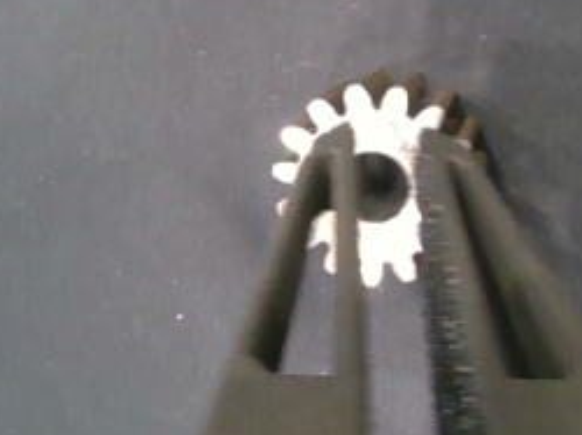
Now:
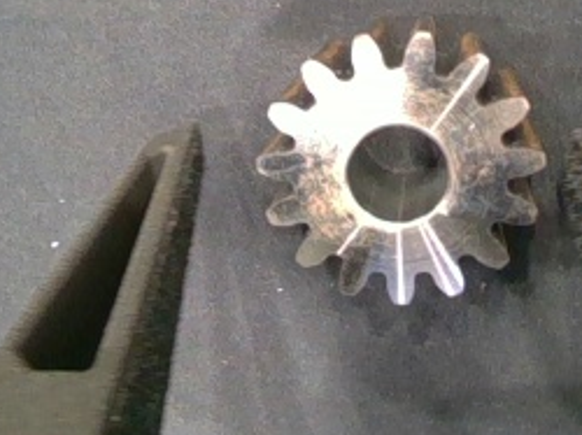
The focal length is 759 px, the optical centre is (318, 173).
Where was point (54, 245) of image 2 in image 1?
[179, 317]
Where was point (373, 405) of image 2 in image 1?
hidden
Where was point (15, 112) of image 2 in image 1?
[127, 229]
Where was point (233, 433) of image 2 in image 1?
hidden
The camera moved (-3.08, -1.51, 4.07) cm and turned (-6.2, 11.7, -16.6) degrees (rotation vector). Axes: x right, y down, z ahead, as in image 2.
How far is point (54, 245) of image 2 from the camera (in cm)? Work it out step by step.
Match in image 1: (179, 317)
Lens distortion: small
With the camera's turn undone = (179, 317) rotated by (6.2, -11.7, 16.6) degrees = (-11, 170)
Disparity in y = 170 - 245 = -75 px
Pixels from centre = 170 - 173 = -3 px
Depth = (focal length · move down - pixels from centre · move ahead) / disparity = (759 · (-1.51) - (-3) · 4.07) / (-75) = (-1146.09 - (-12.21)) / (-75) = -1133.88 / (-75) = 15.1 cm
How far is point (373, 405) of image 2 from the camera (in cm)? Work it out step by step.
Match in image 1: hidden, so can't triangulate
Estimated depth ≈ 15.4 cm
